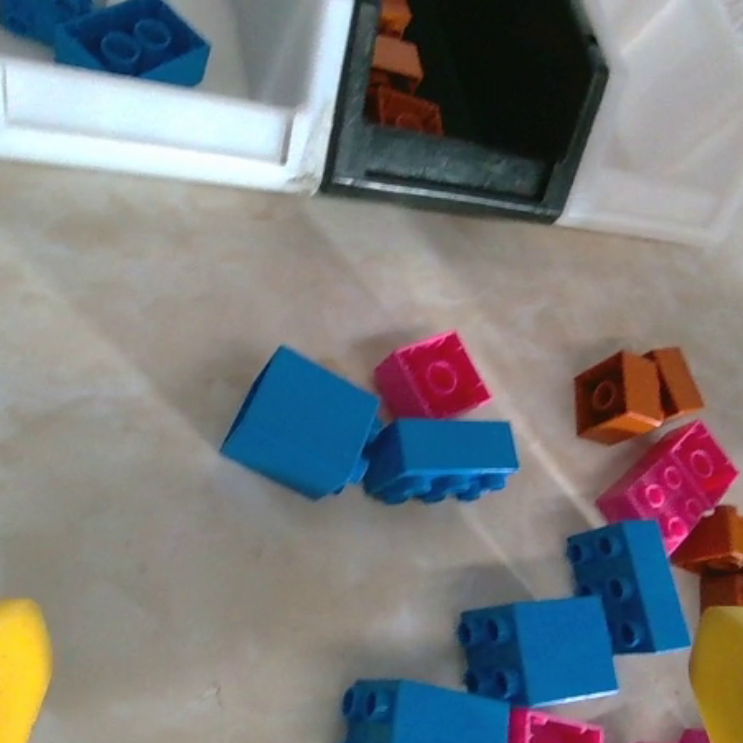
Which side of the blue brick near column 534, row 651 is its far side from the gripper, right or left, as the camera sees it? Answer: right
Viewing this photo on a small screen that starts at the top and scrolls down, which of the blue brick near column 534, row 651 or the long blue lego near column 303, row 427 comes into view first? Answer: the long blue lego
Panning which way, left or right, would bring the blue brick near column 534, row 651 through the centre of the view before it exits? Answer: right
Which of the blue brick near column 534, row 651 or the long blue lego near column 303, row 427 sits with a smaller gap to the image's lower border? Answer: the blue brick
